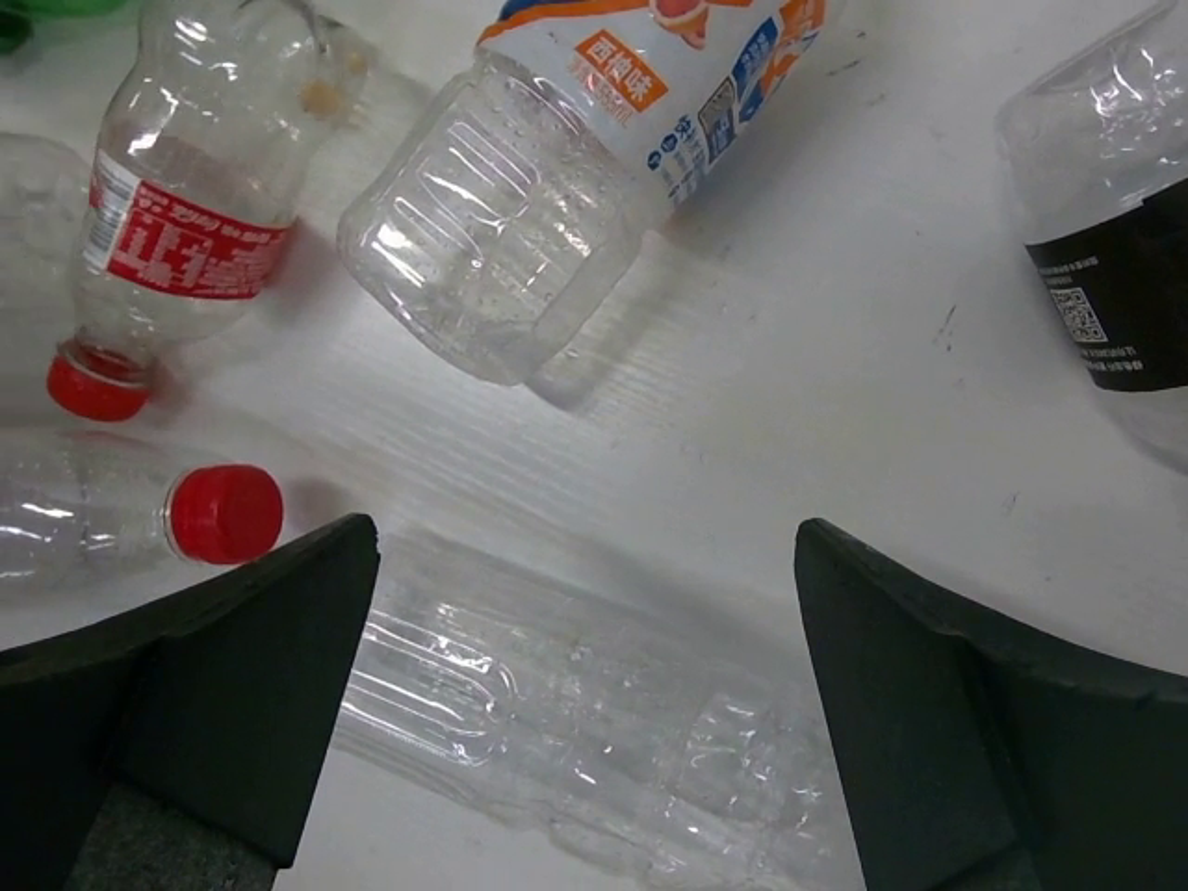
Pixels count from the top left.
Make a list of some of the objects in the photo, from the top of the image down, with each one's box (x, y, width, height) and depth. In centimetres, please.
- bottle with black label: [997, 0, 191, 471]; 15.5 cm
- clear plastic bottle: [340, 0, 501, 384]; 18.2 cm
- bottle with red label: [48, 0, 301, 421]; 23.0 cm
- clear plastic bottle: [0, 134, 89, 289]; 28.8 cm
- bottle with red cap: [0, 429, 284, 161]; 24.1 cm
- clear plastic bottle: [338, 536, 507, 355]; 24.3 cm

